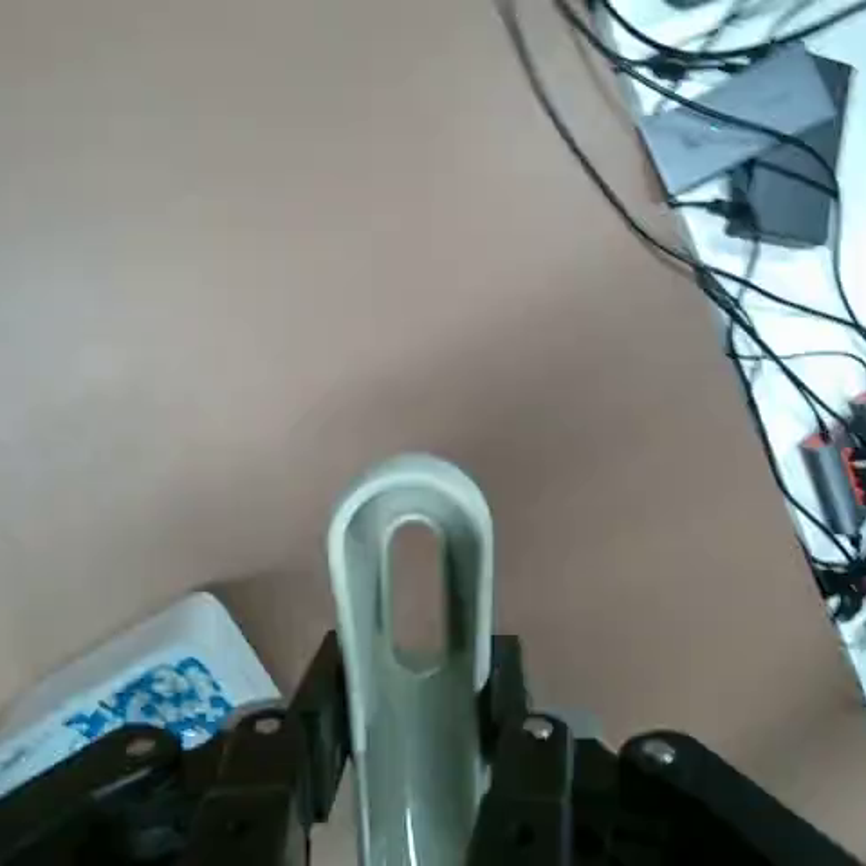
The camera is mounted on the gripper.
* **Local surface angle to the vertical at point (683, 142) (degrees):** 64 deg
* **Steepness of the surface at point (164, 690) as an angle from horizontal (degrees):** 4 deg
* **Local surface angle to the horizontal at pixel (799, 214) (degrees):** 11 deg
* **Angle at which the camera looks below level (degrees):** 75 deg
